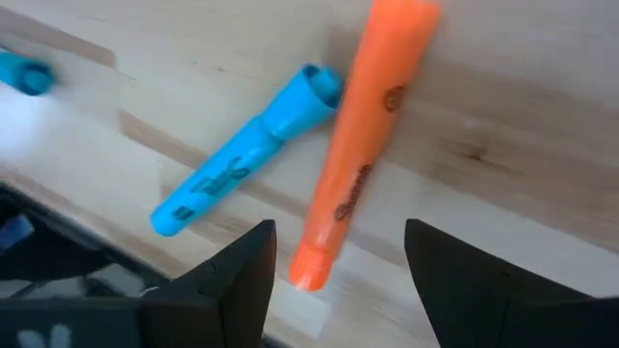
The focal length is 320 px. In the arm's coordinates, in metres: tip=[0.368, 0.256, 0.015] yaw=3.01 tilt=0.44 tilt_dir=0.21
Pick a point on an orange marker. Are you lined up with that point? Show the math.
Orange marker: pixel (363, 145)
Spot straight below the gripper: (348, 216)
Offset right in the picture ≈ 0.003 m
Offset up in the picture ≈ 0.029 m
Picture right, in the arm's axes = (cos(yaw), sin(yaw)) = (cos(3.01), sin(3.01)) = (-0.991, 0.131)
Picture up, in the arm's axes = (-sin(yaw), cos(yaw)) = (-0.131, -0.991)
Move = offset right × picture right + offset up × picture up = 0.003 × (-0.991, 0.131) + 0.029 × (-0.131, -0.991) = (-0.007, -0.028) m
Goal = tip + move = (0.368, 0.256) + (-0.007, -0.028) = (0.361, 0.228) m
Length of the move = √((-0.007)² + (-0.028)²) = 0.029 m
Lined up (within 0.02 m)? 0.029 ≥ 0.02, so no
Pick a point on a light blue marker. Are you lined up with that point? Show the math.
Light blue marker: pixel (242, 164)
Spot straight below the gripper: (348, 216)
Offset right in the picture ≈ -0.041 m
Offset up in the picture ≈ 0.015 m
Picture right, in the arm's axes = (cos(yaw), sin(yaw)) = (cos(3.01), sin(3.01)) = (-0.991, 0.131)
Picture up, in the arm's axes = (-sin(yaw), cos(yaw)) = (-0.131, -0.991)
Move = offset right × picture right + offset up × picture up = -0.041 × (-0.991, 0.131) + 0.015 × (-0.131, -0.991) = (0.039, -0.020) m
Goal = tip + move = (0.368, 0.256) + (0.039, -0.020) = (0.407, 0.236) m
Length of the move = √(0.039² + (-0.020)²) = 0.044 m
Lined up (within 0.02 m)? 0.044 ≥ 0.02, so no
